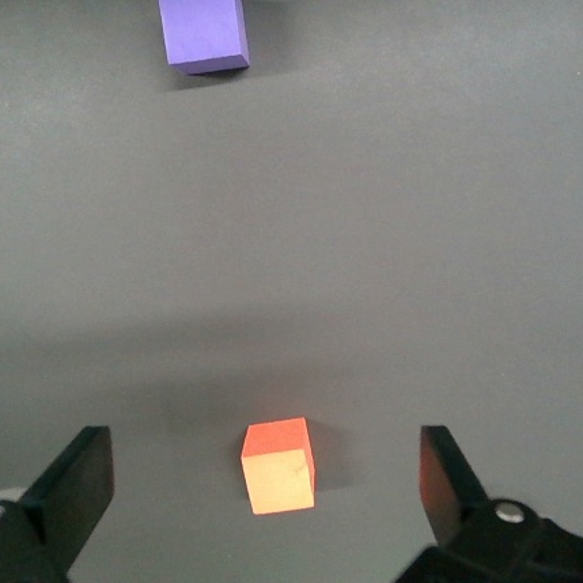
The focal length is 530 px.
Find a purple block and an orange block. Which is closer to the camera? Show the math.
Purple block: pixel (203, 25), depth ≈ 42.1 cm
Orange block: pixel (279, 466), depth ≈ 49.4 cm
Comparison: 42.1 < 49.4
Answer: purple block
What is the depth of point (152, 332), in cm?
53.4
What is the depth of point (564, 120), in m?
0.478
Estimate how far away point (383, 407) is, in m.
0.540
